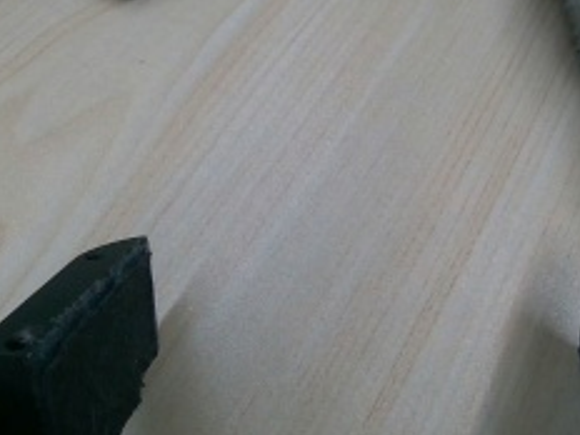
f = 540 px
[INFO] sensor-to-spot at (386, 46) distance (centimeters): 14.2
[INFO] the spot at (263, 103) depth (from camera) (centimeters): 13.4
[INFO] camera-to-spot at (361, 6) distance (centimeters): 15.0
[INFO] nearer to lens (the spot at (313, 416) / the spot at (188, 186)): spot at (313, 416)
